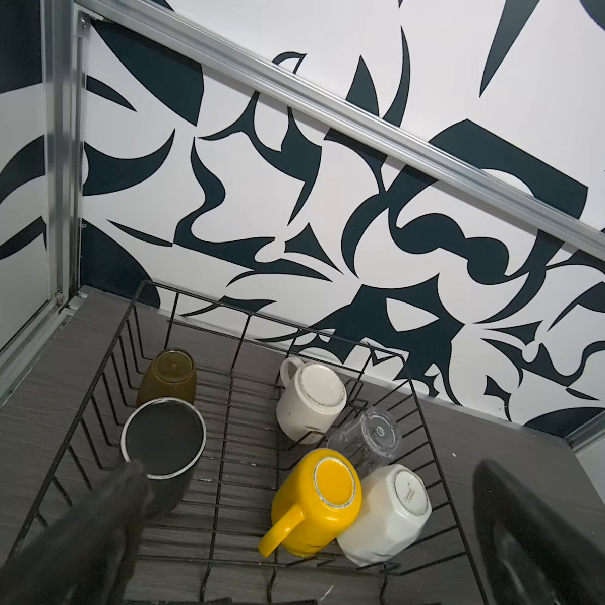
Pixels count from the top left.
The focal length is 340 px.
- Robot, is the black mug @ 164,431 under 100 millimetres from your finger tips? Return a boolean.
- false
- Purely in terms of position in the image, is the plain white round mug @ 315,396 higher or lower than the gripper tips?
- The plain white round mug @ 315,396 is higher in the image.
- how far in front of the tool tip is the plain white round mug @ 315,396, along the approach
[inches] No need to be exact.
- 12 inches more.
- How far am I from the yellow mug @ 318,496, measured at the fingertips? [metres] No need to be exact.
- Distance is 0.29 metres.
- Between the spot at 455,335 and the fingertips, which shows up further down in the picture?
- The fingertips are further down in the picture.
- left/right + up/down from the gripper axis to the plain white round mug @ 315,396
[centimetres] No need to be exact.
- Move 2 centimetres to the right and 24 centimetres down.
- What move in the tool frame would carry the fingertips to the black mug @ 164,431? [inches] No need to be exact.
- The hand-frame displacement from the fingertips to the black mug @ 164,431 is 6 inches to the left, 7 inches down and 7 inches forward.
